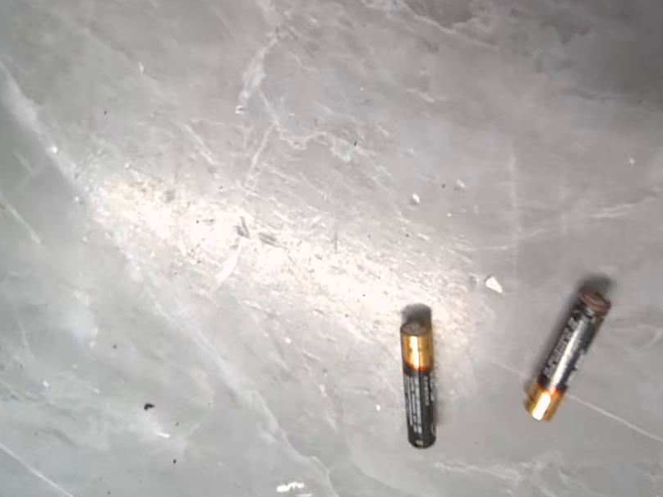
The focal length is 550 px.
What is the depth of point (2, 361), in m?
0.216
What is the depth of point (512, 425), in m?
0.196
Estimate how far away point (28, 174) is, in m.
0.186
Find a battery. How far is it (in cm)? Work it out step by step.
Position in the image: (592, 308)
Opposite edges: (532, 416), (598, 293)
Size in the image = sqrt((598 - 532)^2 + (416 - 293)^2) = 140 px
Physical size: about 4.5 cm
Depth = focal length * physical size / size in the image = 550 * 4.5 / 140 = 17.7 cm
